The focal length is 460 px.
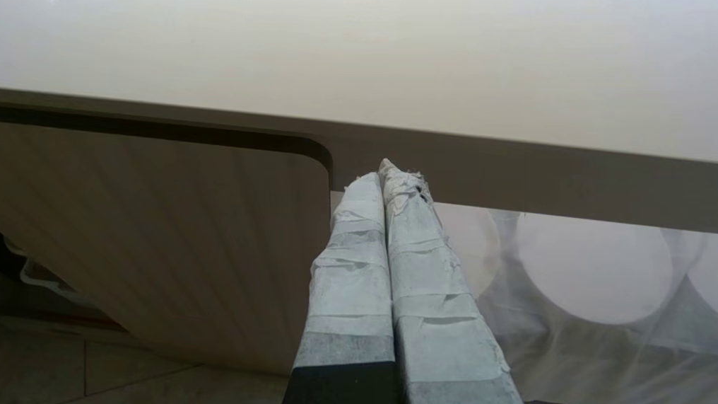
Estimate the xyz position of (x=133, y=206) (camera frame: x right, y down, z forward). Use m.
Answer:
(-0.216, 0.004, 0.419)

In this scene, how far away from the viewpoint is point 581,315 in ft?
2.224

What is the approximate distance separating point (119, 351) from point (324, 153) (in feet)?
3.277

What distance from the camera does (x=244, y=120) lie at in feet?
1.002

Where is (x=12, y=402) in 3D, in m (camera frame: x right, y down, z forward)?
(-0.798, 0.462, 0.979)

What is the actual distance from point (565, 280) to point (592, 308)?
0.056m

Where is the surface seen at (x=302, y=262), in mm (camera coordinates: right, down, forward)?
(-63, 66, 488)

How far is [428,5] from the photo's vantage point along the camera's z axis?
0.374 meters

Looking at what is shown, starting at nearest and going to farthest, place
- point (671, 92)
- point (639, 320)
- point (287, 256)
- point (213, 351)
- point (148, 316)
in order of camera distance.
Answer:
point (671, 92), point (287, 256), point (639, 320), point (148, 316), point (213, 351)

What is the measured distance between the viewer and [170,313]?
0.716 meters

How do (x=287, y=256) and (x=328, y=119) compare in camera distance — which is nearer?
(x=328, y=119)

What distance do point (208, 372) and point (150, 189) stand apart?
797 millimetres

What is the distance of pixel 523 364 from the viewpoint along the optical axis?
2.451ft

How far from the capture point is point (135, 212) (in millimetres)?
430

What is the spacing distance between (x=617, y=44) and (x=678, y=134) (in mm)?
93

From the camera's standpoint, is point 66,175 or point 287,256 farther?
point 287,256

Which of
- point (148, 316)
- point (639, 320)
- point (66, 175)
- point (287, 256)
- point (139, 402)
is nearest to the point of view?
point (66, 175)

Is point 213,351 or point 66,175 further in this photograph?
point 213,351

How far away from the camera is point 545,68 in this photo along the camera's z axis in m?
0.340

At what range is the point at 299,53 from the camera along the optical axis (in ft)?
1.096

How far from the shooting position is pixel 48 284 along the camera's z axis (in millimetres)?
885

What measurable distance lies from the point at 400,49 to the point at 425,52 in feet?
0.064

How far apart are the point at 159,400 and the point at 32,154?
83.9 cm
